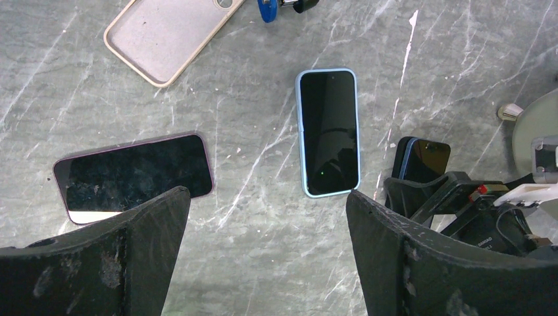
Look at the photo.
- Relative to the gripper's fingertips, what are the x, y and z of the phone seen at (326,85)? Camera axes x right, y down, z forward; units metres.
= [0.063, -0.104, 0.184]
